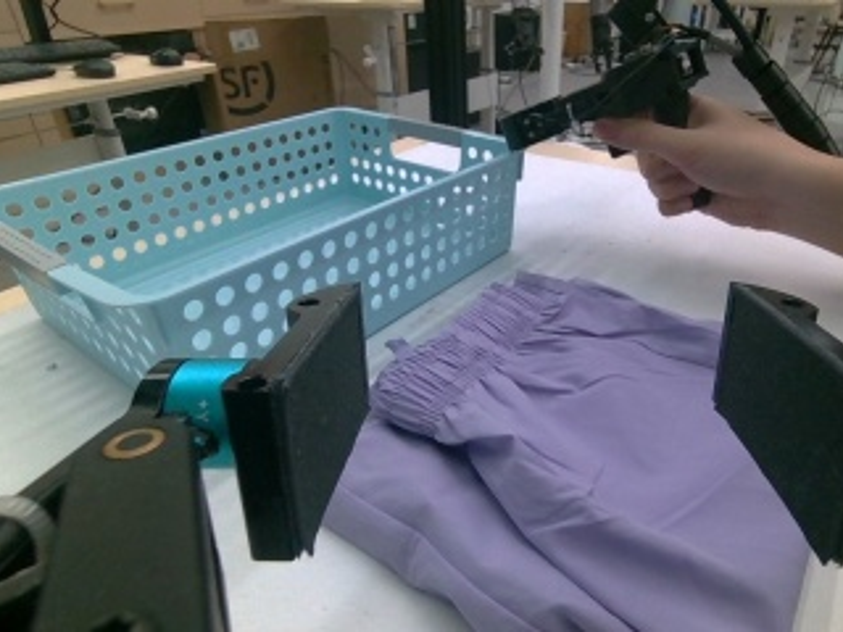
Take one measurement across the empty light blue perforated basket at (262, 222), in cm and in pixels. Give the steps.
Real span ≈ 30.8 cm
Opposite edges: (31, 295), (513, 184)
Apparent span = √((513 - 31)² + (295 - 184)²) = 495 px
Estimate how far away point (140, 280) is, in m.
0.401
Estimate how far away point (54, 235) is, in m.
0.353
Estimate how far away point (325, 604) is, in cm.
20.6
